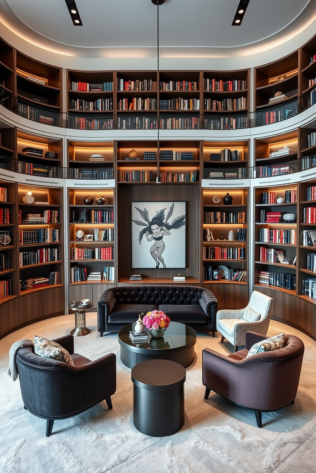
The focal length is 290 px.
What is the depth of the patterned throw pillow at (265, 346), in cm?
297.1
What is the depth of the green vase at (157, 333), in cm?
397.1
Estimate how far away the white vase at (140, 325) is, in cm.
400.4
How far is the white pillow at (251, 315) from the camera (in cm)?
464.8
